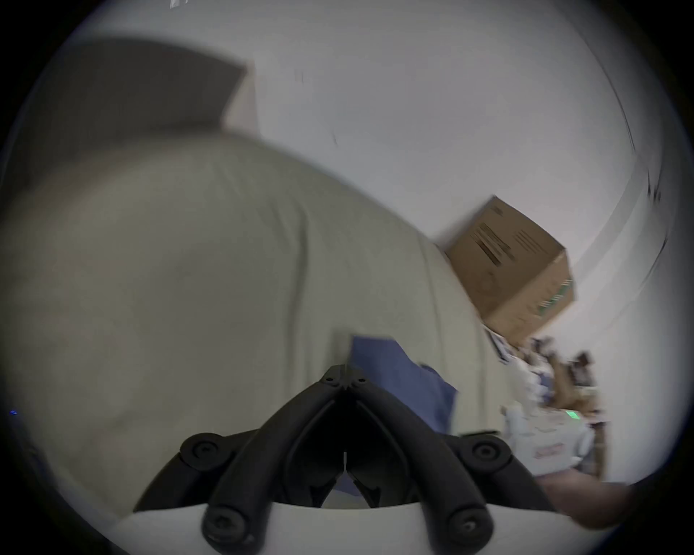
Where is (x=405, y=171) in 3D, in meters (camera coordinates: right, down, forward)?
(0.299, -0.555, 0.942)

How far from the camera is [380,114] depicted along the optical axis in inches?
30.13

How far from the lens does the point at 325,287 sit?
32.1cm

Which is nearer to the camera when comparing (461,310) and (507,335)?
(461,310)

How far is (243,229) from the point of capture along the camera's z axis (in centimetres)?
30.1

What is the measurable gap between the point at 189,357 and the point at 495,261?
1119 millimetres

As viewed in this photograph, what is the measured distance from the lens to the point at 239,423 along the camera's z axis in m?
0.13

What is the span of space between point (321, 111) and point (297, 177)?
1.586 ft

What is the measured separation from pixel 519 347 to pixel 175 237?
1.55 metres

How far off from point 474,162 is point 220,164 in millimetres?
1168

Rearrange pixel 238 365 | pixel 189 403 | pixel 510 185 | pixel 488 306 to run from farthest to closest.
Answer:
pixel 510 185
pixel 488 306
pixel 238 365
pixel 189 403

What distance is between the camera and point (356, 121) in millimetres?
795

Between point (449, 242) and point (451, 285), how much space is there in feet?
1.78

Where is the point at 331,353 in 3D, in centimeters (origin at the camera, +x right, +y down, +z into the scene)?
(-2.0, 9.3, 24.3)

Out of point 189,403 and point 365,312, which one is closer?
point 189,403

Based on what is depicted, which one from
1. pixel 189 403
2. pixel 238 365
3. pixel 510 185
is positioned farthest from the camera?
pixel 510 185

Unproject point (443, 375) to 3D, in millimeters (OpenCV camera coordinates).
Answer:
(188, 189, 344)

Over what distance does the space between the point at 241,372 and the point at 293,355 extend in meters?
0.06

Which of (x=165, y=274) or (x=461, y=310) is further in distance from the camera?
(x=461, y=310)

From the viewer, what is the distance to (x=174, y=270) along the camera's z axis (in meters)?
0.18

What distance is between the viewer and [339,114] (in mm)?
772

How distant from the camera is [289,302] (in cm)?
25.9

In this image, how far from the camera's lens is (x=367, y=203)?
2.861 ft
